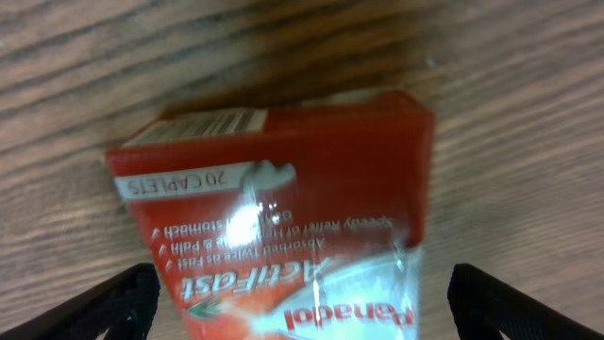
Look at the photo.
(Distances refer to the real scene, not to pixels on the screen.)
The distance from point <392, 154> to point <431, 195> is 5.0 cm.
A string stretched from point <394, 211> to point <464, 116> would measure 4.3 cm.
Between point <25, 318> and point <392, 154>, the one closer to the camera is point <392, 154>.
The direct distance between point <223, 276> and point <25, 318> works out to 11.6 cm.
